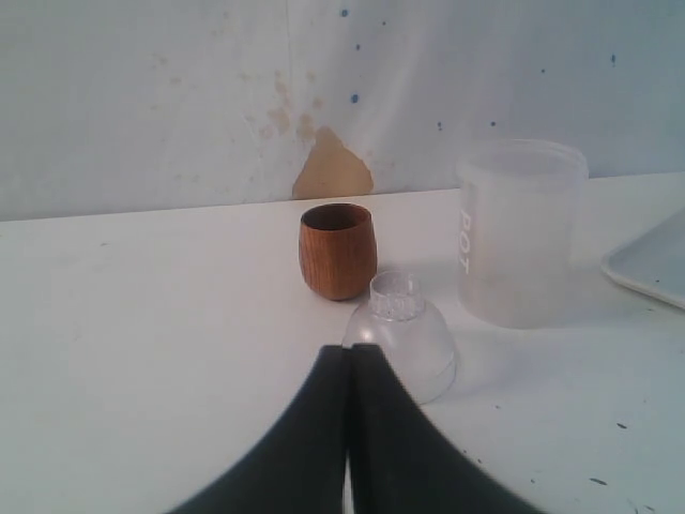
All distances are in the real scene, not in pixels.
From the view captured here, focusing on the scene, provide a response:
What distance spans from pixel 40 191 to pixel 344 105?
0.40m

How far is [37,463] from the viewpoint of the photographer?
336 mm

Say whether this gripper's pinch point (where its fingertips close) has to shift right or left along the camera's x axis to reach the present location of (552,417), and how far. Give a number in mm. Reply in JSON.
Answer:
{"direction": "right", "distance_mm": 140}

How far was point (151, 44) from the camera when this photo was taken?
1.972 ft

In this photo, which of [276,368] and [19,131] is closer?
[276,368]

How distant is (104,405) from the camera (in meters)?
0.38

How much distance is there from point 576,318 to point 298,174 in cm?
38.3

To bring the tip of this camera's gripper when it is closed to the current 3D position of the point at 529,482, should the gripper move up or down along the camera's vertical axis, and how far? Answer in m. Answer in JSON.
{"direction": "down", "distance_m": 0.114}

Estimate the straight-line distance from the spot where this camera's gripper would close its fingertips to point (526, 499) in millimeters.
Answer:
240

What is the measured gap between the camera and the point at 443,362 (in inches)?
14.85

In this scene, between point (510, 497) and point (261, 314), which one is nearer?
point (510, 497)

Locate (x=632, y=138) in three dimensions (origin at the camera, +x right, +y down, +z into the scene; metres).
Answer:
(0.395, -0.129, 0.721)

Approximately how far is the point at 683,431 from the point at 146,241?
542mm

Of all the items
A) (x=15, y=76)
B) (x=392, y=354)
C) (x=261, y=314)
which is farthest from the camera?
(x=15, y=76)

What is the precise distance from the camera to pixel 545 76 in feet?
2.19

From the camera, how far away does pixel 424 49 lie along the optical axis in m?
0.63

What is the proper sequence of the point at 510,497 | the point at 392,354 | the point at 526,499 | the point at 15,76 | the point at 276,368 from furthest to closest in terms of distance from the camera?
1. the point at 15,76
2. the point at 276,368
3. the point at 392,354
4. the point at 526,499
5. the point at 510,497

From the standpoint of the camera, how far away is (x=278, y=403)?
1.238ft

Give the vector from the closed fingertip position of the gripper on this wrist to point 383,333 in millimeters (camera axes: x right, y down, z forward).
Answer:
(27, 34, 228)

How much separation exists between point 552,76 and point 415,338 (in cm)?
46.8

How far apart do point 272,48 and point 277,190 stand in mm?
179

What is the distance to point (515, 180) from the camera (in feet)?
1.28

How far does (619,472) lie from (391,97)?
18.64 inches

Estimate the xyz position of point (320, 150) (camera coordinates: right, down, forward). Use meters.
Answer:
(-0.026, -0.108, 0.681)

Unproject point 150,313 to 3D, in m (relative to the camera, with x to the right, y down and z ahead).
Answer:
(-0.175, 0.073, 0.486)

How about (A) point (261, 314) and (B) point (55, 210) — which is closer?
(A) point (261, 314)

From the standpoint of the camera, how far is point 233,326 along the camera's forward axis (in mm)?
463
